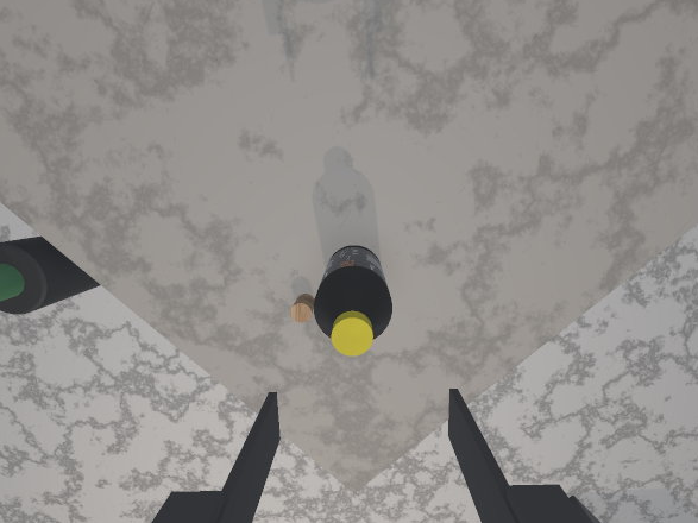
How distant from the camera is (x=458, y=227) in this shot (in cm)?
39.9

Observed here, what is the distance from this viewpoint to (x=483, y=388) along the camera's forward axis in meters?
0.446

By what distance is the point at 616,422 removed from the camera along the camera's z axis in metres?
1.241

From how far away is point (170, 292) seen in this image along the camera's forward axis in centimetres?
42.7

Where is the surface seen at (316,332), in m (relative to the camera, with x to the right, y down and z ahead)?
(-0.041, 0.094, 0.434)

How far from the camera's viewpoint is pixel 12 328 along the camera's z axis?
1217mm

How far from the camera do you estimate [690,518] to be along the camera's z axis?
1.336 m

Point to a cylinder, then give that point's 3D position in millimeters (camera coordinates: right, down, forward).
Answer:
(302, 308), at (-53, 56, 389)

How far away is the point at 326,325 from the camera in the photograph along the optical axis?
27.0 centimetres

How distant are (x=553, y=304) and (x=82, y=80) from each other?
0.618 m

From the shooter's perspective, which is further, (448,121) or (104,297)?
(104,297)

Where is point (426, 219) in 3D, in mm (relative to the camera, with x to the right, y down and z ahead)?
(96, -52, 398)

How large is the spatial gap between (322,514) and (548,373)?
3.606ft

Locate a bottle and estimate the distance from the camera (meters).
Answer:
[353,300], 0.257 meters

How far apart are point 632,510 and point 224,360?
1895 mm

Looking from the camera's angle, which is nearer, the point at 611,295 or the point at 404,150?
the point at 404,150

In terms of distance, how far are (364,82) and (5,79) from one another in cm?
39.4

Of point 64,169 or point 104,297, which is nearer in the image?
point 64,169

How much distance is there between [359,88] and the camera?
0.369m
